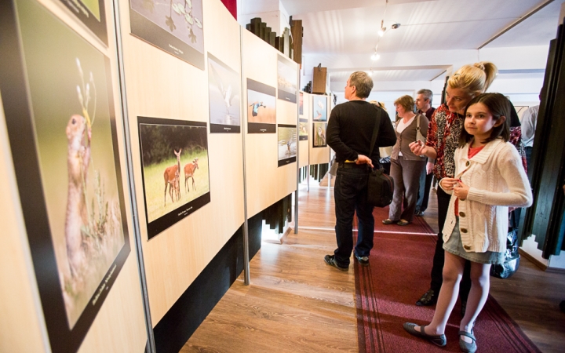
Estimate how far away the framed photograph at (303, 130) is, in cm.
422.7
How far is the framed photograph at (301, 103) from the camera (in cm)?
422.3
